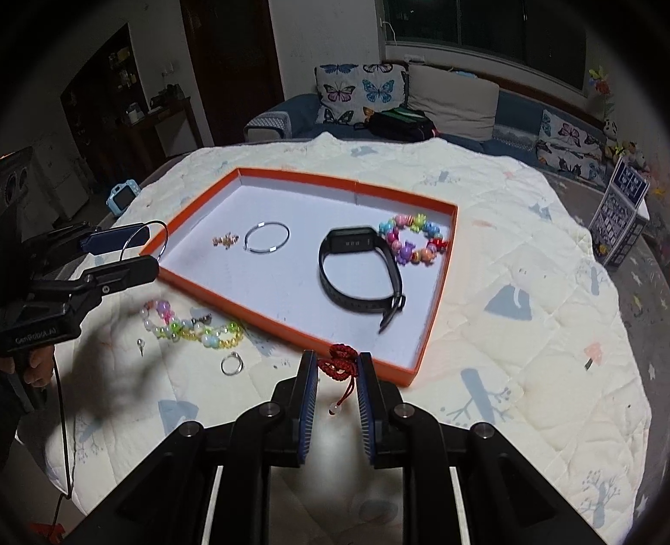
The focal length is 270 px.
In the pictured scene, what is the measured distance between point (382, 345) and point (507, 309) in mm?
112

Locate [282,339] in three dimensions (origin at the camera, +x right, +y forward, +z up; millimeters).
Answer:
(-40, 194, -51)

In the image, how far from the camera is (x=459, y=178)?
13.19 inches

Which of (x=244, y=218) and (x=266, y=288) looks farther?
(x=244, y=218)

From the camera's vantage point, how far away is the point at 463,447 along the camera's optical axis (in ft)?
0.20

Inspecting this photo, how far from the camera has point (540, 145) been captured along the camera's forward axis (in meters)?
1.28

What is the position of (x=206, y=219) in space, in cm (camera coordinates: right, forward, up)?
(-16.9, 31.4, 7.1)

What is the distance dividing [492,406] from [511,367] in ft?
0.12

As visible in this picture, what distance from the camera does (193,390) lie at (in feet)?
0.55

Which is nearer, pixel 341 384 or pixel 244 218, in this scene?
pixel 341 384

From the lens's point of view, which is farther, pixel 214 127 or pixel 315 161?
pixel 214 127

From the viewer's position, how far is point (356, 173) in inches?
14.15

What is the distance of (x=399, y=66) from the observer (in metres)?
1.33

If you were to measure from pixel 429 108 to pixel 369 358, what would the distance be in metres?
1.81

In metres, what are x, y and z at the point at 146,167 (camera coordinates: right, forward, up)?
(-1.597, 1.707, 0.926)

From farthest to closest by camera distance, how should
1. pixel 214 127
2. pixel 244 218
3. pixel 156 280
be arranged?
pixel 214 127 > pixel 244 218 > pixel 156 280

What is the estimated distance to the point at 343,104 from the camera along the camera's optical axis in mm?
1508

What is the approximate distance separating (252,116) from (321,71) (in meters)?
0.91

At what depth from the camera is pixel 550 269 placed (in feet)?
0.68

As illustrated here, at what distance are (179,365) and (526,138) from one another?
2162 millimetres

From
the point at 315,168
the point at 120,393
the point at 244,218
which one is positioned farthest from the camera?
the point at 315,168

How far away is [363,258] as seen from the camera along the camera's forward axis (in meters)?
0.25

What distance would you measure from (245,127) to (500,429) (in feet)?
5.20
